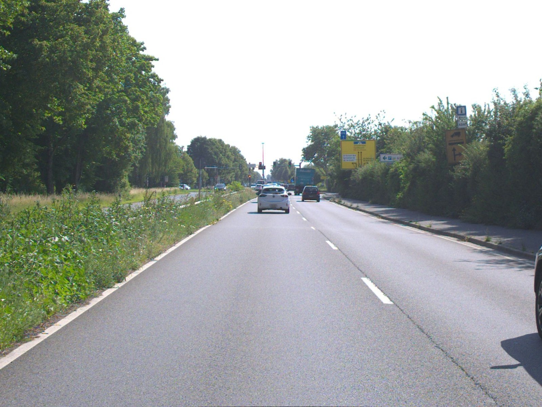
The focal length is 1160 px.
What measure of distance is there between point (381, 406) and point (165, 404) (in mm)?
1485

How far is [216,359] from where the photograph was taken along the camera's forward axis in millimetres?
9931

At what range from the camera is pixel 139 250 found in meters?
20.2

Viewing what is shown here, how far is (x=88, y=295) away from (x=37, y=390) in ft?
19.7

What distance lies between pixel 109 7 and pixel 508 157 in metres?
25.6

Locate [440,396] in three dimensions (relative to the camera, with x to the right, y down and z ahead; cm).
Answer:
(122, 139, 837)

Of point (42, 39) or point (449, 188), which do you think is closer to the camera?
point (449, 188)

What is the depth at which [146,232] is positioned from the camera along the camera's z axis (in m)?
23.2

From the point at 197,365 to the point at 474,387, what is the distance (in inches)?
93.1

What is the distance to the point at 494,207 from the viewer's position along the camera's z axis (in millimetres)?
43200

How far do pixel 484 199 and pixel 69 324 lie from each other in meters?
32.8

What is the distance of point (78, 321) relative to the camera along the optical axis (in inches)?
497

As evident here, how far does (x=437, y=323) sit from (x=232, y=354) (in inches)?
127

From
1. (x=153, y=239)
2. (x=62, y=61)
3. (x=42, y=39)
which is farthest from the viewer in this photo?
(x=42, y=39)

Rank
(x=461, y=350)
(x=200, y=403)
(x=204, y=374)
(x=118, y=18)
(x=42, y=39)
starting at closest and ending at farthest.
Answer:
(x=200, y=403) → (x=204, y=374) → (x=461, y=350) → (x=118, y=18) → (x=42, y=39)

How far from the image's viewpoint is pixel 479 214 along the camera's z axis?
142 ft

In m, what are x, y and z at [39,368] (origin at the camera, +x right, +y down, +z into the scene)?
(-1.86, 1.32, 9.33)

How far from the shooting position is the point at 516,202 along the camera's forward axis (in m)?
40.2

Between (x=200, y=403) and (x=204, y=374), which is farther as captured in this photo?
(x=204, y=374)

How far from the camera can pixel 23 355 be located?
1012 cm

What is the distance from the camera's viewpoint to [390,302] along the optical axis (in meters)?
14.8

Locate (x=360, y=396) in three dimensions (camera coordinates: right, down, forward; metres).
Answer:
(0.65, 1.38, 8.33)

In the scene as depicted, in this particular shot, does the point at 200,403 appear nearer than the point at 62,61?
Yes
